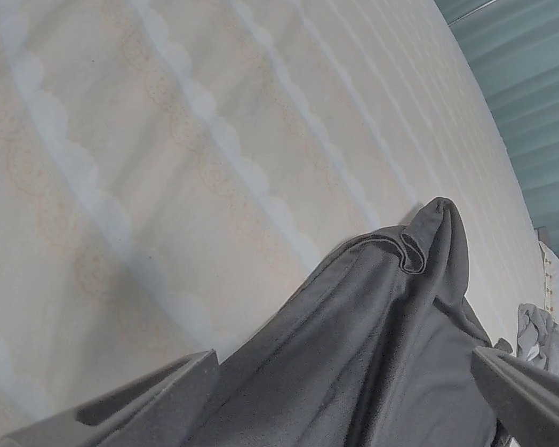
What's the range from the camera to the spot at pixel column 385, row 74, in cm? 30.3 cm
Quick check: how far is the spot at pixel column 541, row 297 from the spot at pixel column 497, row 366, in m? 1.202 m
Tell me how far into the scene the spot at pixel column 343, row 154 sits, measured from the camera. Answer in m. 0.218 m
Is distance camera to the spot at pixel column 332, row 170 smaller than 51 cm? Yes
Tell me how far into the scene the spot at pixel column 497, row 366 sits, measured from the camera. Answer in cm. 6.0 cm
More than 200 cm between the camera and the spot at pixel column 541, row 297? No
